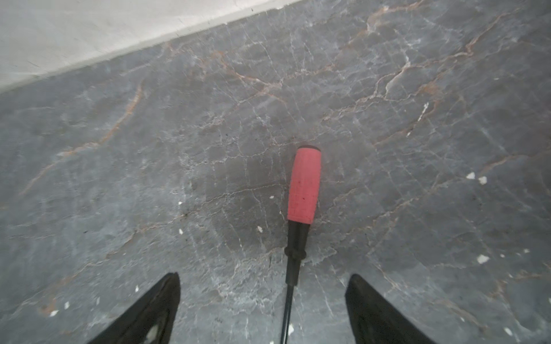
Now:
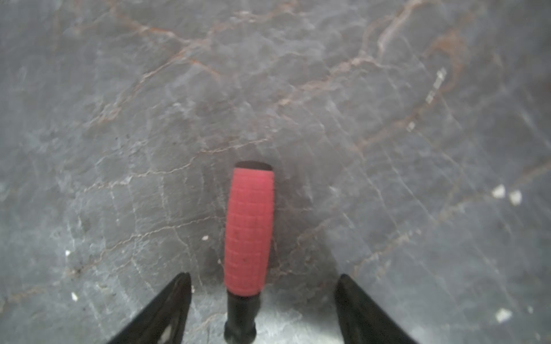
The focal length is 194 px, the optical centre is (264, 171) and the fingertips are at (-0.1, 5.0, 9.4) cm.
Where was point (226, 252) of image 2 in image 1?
[291, 197]
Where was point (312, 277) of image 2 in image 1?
[344, 225]
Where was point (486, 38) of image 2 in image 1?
[453, 86]
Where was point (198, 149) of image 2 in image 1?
[270, 143]
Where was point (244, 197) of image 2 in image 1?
[305, 163]
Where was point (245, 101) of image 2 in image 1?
[301, 117]
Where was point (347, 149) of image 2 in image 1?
[367, 146]
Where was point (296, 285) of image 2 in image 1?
[332, 230]
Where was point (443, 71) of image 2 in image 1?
[427, 104]
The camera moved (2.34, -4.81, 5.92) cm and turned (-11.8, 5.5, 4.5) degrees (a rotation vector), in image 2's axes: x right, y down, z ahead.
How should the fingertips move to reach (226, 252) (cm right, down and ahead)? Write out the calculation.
In image 1: (291, 197)
Lens distortion: small
Without the rotation = (291, 197) rotated by (11.8, -5.5, -4.5) degrees = (272, 155)
Shift in y = 155 − 252 = -97 px
Pixels from centre = 155 − 171 = -16 px
Depth = (focal length × move down − pixels from centre × move ahead) / shift = (194 × (-4.81) − (-16) × 5.92) / (-97) = (-933.14 − (-94.72)) / (-97) = -838.42 / (-97) = 8.6 cm
Right of the camera ≈ -1.7 cm
Down from the camera ≈ 3.4 cm
Offset = (right, down, depth) − fingertips = (-1.7, 3.4, 8.6) − (-0.1, 5.0, 9.4) = (-1.6, -1.6, -0.8) cm
Between the fingers? no
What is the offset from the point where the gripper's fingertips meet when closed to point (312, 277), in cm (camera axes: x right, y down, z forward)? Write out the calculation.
In image 1: (344, 225)
Lens distortion: small
Without the rotation = (344, 225) rotated by (11.8, -5.5, -4.5) degrees = (323, 177)
Shift in y = 177 − 277 = -100 px
Pixels from centre = 177 − 171 = 6 px
Depth = (focal length × move down − pixels from centre × move ahead) / shift = (194 × (-4.81) − 6 × 5.92) / (-100) = (-933.14 − 35.52) / (-100) = -968.66 / (-100) = 9.7 cm
Right of the camera ≈ 2.4 cm
Down from the camera ≈ 5.0 cm
Offset = (right, down, depth) − fingertips = (2.4, 5.0, 9.7) − (-0.1, 5.0, 9.4) = (2.5, 0.0, 0.3) cm
Between the fingers? maybe
